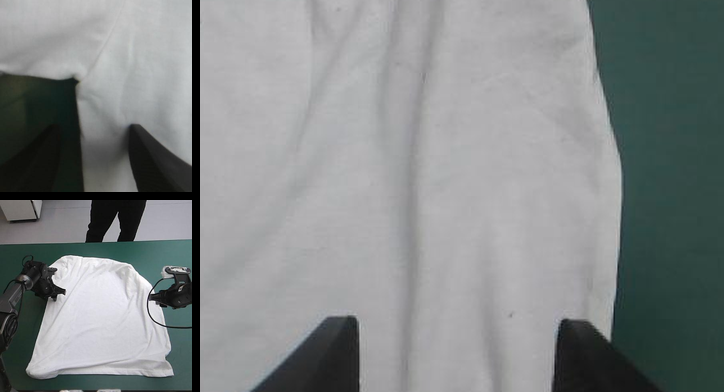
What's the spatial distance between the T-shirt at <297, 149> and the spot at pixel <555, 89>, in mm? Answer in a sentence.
From the T-shirt at <297, 149> to the spot at pixel <555, 89> it is 117 mm.

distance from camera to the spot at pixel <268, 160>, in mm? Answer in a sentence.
From the lens, the spot at pixel <268, 160> is about 286 mm away.

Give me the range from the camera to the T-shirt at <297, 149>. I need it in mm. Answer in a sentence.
The image puts the T-shirt at <297, 149> at a depth of 284 mm.

